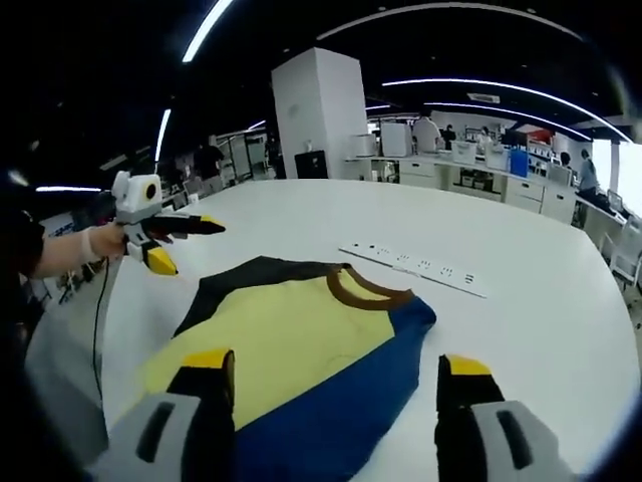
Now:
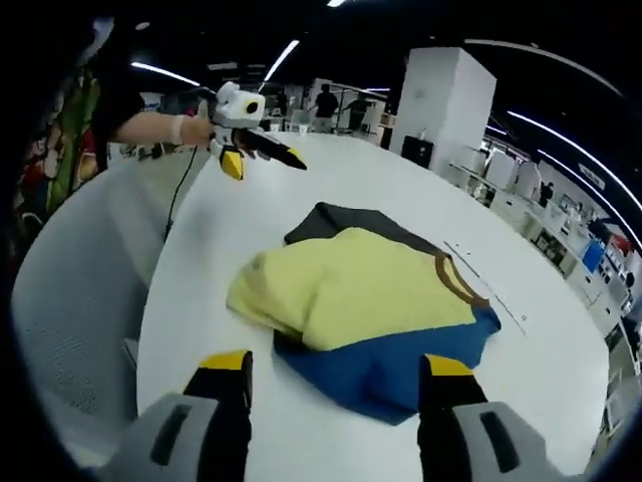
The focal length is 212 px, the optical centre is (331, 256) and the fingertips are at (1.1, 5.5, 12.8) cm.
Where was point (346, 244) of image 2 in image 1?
[228, 315]
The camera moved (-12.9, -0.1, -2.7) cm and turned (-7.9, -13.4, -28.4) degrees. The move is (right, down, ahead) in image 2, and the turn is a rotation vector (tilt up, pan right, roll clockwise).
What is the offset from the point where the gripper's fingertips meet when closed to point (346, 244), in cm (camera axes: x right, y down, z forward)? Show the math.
Match in image 1: (228, 315)
Lens distortion: too large to triangulate
Estimated depth ≈ 31.7 cm
Right of the camera = (x - centre x) · depth / focal length = (346 - 331) · 31.7 / 212 = 2.2 cm
Down from the camera = (y - centre y) · depth / focal length = (244 - 256) · 31.7 / 212 = -1.8 cm
Offset = (right, down, depth) - fingertips = (2.2, -1.8, 31.7) - (1.1, 5.5, 12.8) = (1.1, -7.3, 18.9) cm
Would the fingertips close on that exact spot? no
